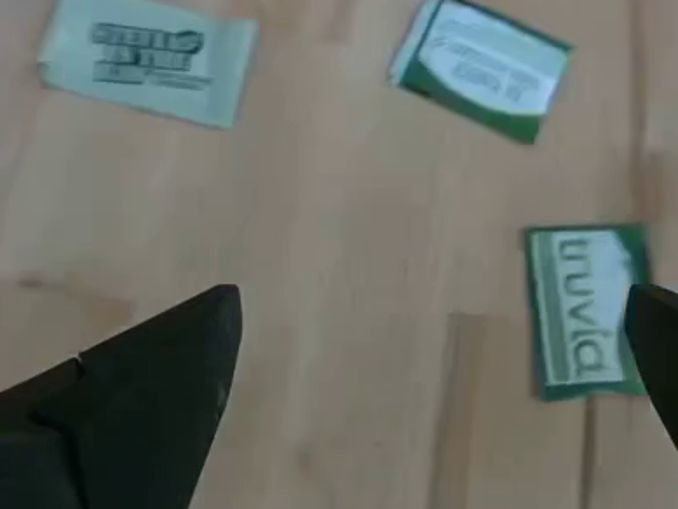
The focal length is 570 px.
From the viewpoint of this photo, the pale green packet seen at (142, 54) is 17.9 cm away.
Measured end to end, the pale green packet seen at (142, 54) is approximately 6.3 cm.
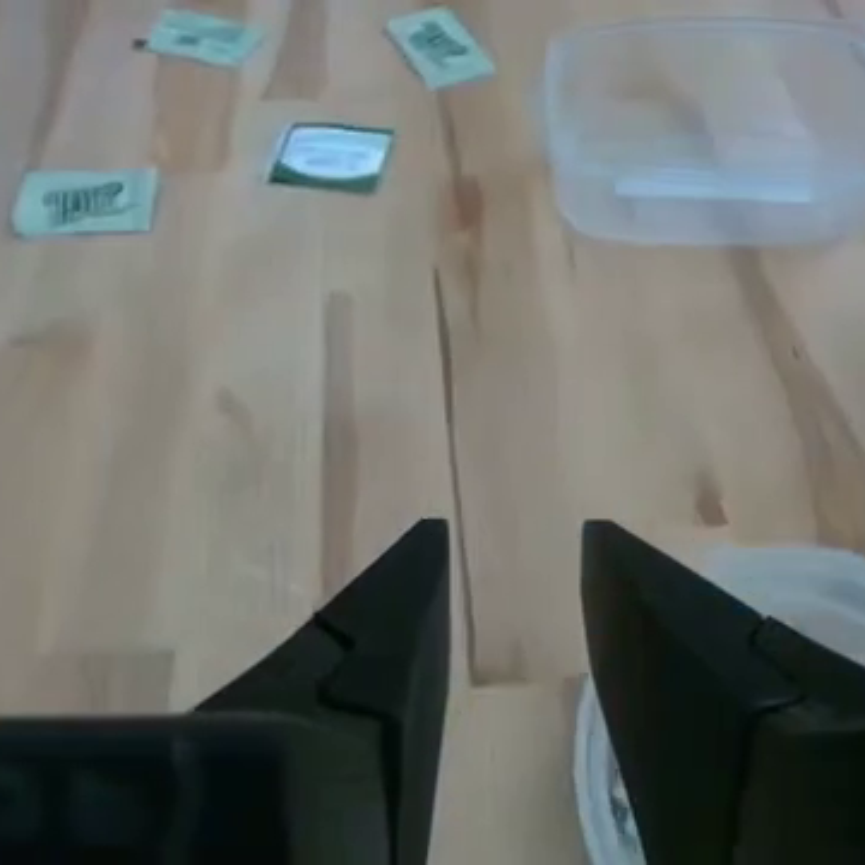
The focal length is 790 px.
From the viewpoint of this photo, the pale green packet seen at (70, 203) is 34.1 cm away.
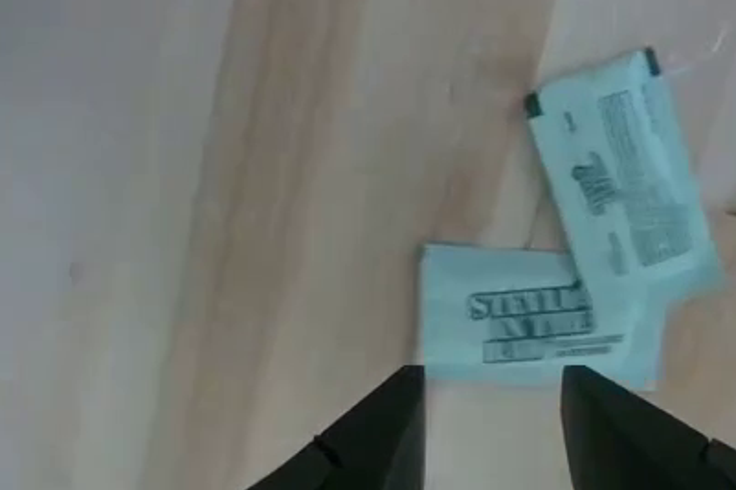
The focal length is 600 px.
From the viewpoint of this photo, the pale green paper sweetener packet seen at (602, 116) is 14.9 cm away.
